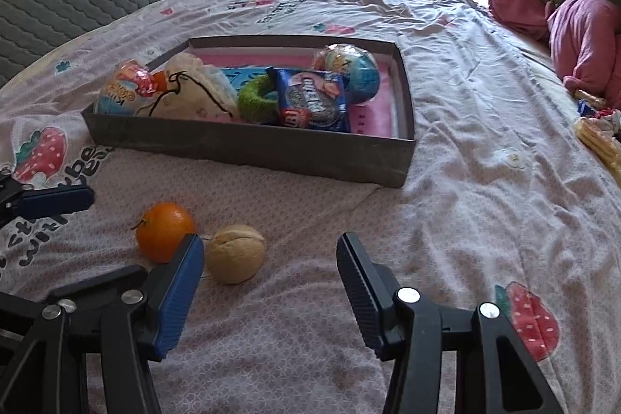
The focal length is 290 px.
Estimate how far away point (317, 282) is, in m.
0.14
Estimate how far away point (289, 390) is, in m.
0.10
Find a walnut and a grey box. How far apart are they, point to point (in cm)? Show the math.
Walnut: pixel (235, 254), depth ≈ 14.1 cm
Grey box: pixel (252, 146), depth ≈ 20.1 cm
Difference in the image plane ≈ 5.9 cm
Depth difference = 20.1 - 14.1 = 6.0 cm
Distance = √(difference in the image plane² + depth difference²) = √(5.9² + 6.0²) = 8.4 cm
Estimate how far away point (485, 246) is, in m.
0.14
